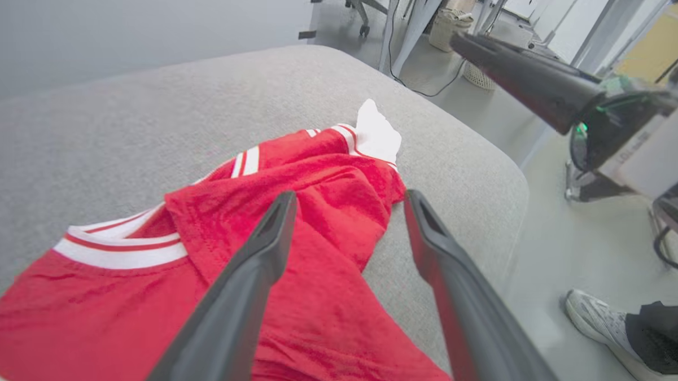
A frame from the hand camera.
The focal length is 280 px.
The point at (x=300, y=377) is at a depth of 6.2 in.
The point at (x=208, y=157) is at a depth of 10.1 in.
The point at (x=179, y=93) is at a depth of 12.4 in.
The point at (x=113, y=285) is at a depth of 6.4 in.
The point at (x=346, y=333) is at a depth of 6.9 in.
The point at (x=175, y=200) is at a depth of 7.5 in.
